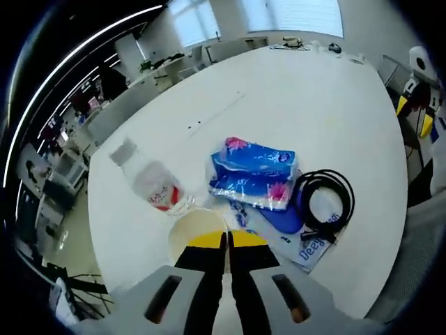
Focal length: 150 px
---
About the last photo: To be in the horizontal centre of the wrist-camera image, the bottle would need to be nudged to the right.
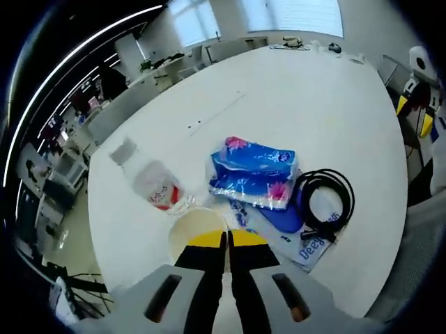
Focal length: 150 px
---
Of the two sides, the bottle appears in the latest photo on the left.
